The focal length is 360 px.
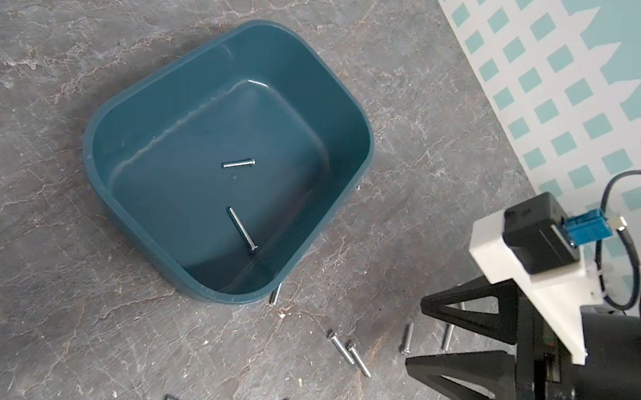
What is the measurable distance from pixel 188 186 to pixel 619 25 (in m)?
0.667

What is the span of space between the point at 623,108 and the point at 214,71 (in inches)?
24.45

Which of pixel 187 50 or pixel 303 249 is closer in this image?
pixel 303 249

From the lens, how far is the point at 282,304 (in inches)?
12.14

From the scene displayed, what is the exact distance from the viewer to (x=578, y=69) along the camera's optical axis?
65.1cm

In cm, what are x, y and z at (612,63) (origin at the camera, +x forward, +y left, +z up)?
(62.0, -43.2, 18.8)

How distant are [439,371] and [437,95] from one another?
427 millimetres

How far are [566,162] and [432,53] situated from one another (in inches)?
11.51

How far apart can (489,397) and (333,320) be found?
5.17 inches

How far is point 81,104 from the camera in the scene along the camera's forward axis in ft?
0.914

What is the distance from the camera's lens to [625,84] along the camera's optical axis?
613mm

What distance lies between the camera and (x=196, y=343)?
0.838 feet

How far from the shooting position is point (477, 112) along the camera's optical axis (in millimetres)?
639

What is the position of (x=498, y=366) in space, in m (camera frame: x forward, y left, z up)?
(0.246, -0.117, -0.105)

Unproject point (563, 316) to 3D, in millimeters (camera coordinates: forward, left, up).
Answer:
(215, -134, -63)

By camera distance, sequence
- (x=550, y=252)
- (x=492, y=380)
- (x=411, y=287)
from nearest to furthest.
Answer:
1. (x=550, y=252)
2. (x=492, y=380)
3. (x=411, y=287)

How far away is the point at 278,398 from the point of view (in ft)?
0.897

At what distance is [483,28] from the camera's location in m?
0.746

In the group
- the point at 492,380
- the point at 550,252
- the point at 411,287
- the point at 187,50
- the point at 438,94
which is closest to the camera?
the point at 550,252

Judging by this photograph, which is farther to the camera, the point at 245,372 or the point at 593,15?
the point at 593,15

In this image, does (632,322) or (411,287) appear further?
(411,287)

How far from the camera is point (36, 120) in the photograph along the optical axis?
9.99 inches

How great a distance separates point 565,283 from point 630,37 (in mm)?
565
